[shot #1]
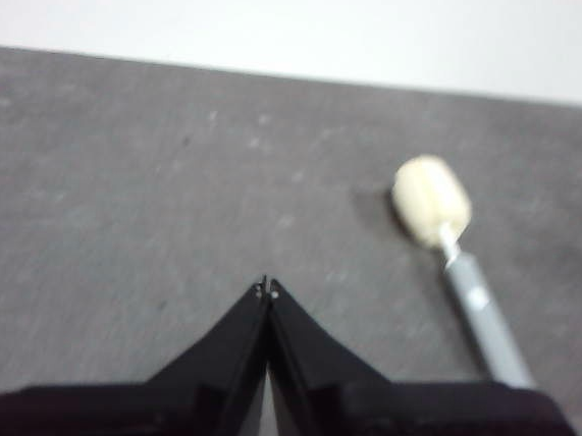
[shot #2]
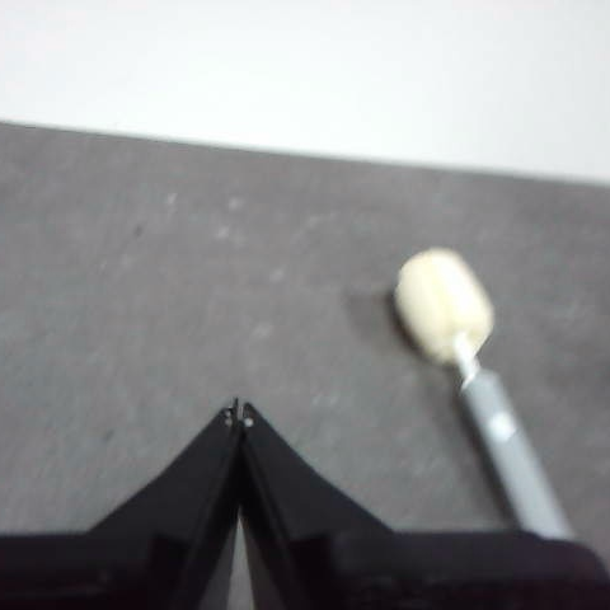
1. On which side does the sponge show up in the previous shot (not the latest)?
right
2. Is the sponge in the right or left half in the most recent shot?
right
